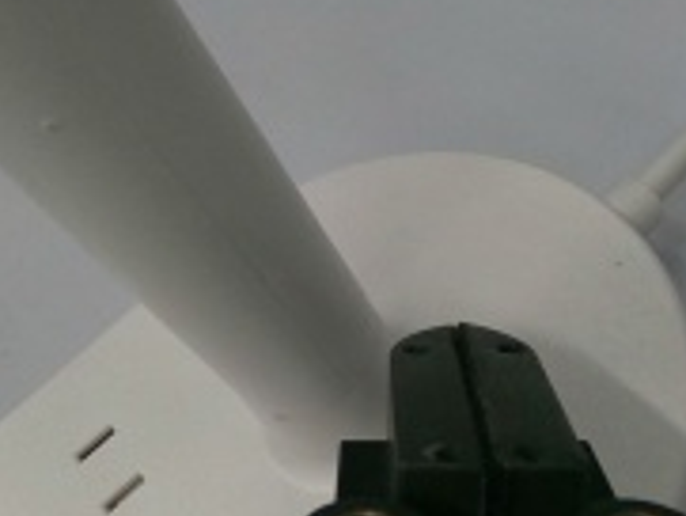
Q: Could you estimate how far the stem near <138, 127> is from the camera in centimetres?
A: 7.4 cm
Q: How much distance separates the camera from the point at <377, 445> in centimetres?
A: 9.0 cm
Q: Is it the case that the point at <517, 24> is closer to the camera than the point at <168, 309>? True or false?
A: false
